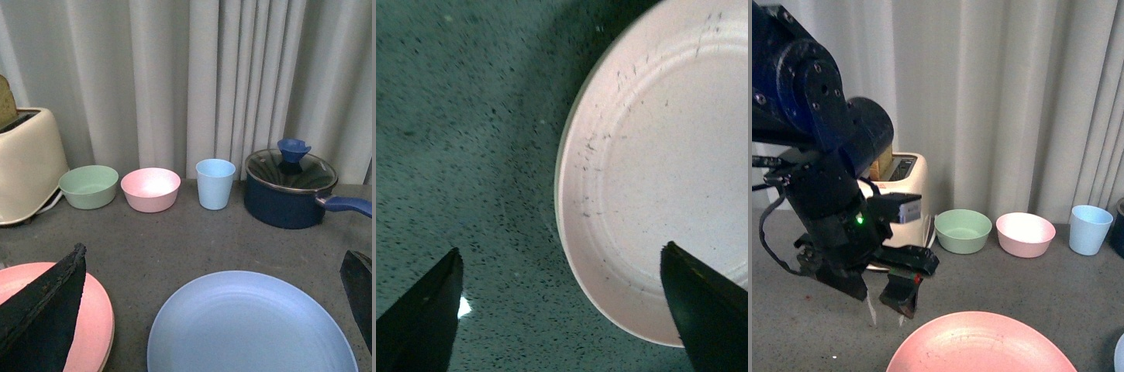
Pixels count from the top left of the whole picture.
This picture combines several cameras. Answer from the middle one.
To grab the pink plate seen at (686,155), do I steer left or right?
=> Right.
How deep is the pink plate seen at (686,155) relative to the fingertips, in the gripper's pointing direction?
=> 4.3 in.
